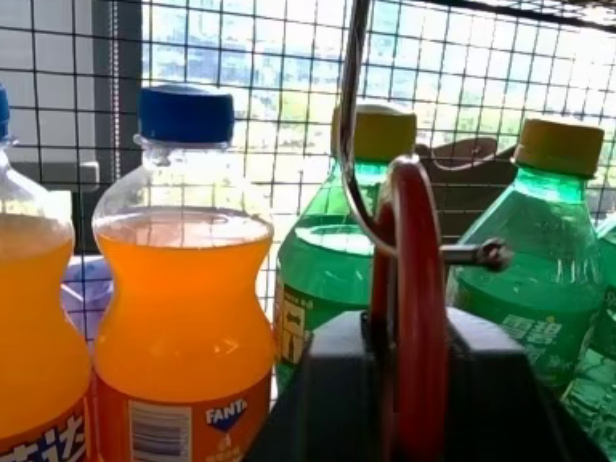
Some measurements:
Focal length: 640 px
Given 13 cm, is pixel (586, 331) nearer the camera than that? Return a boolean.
False
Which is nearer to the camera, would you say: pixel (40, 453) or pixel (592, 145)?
Pixel (40, 453)
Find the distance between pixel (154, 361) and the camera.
21.2 cm
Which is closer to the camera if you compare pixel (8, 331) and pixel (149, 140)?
Pixel (8, 331)
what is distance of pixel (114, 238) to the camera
20.7 cm
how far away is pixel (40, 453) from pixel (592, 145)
23.0 cm
